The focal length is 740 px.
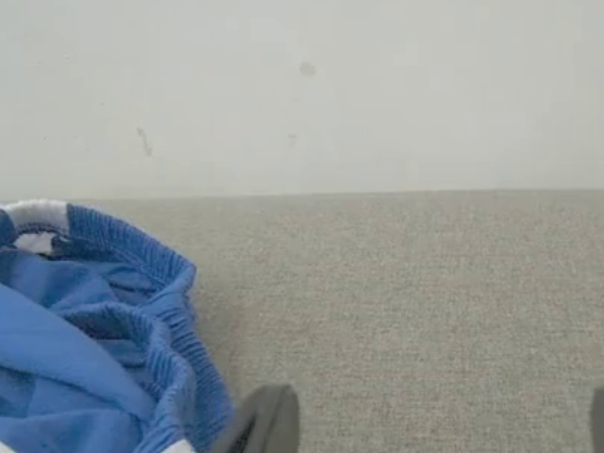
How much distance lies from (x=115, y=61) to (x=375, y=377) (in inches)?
14.29

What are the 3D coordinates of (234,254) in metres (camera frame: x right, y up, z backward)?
(-0.031, -0.014, -0.360)

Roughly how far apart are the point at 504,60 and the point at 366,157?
0.393 feet

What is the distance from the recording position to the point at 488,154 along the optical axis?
0.522 metres

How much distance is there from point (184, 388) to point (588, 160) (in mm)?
389

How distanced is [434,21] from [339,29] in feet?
0.205

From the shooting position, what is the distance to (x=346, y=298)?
0.309m

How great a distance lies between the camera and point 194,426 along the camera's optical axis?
218 millimetres

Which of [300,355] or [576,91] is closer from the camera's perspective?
[300,355]

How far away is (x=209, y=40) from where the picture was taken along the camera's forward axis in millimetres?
523

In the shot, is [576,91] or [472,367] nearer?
[472,367]

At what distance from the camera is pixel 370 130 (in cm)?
53.1

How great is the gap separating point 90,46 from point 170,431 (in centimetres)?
41.2

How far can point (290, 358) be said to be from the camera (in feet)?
0.898

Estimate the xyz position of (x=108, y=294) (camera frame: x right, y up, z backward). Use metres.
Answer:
(-0.072, -0.027, -0.296)

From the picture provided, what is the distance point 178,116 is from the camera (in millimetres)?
556

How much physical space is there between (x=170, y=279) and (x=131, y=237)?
0.029 m

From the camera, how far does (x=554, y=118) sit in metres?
0.500

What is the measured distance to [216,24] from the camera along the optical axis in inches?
20.34

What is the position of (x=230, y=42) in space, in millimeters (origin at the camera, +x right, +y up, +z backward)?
(-45, 120, -521)
